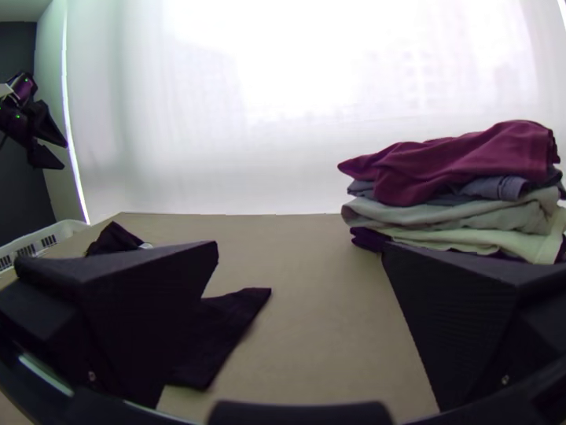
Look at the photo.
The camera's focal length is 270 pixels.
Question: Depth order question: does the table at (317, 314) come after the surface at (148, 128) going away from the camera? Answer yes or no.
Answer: No

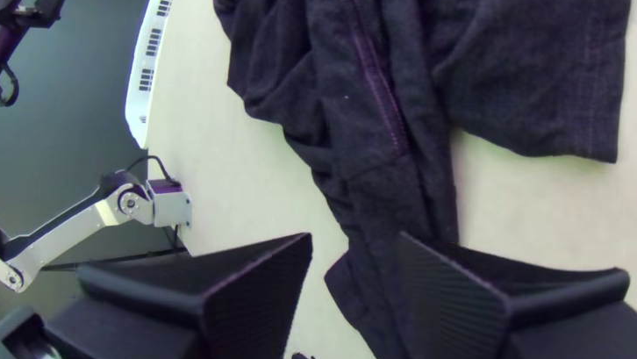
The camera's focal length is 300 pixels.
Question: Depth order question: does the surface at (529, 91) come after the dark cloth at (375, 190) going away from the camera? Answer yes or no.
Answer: No

